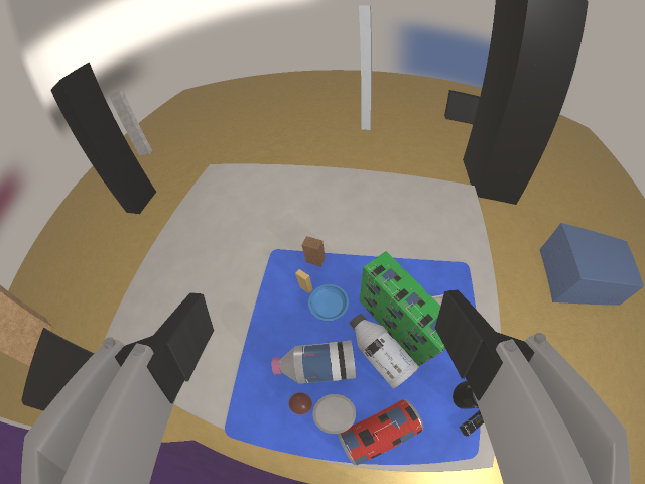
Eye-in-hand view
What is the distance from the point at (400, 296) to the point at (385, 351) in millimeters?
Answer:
100 mm
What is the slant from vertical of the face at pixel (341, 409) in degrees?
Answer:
90°
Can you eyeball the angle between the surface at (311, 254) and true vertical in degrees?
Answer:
0°
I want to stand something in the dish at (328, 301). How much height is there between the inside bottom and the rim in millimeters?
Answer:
12 mm
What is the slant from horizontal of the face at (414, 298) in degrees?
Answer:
0°
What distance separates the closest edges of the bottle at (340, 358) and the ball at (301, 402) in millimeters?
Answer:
16 mm
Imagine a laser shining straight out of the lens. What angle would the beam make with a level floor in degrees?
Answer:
53°
